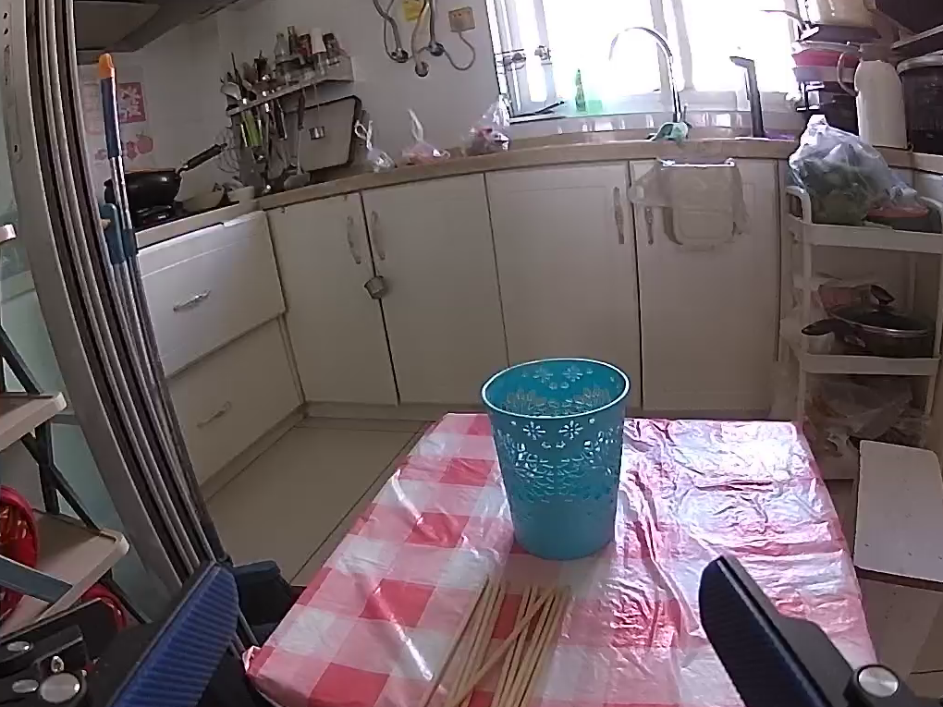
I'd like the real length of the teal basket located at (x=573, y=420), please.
19.6cm
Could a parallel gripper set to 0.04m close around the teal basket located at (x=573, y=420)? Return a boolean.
false
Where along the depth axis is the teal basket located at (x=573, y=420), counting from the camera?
44.6cm
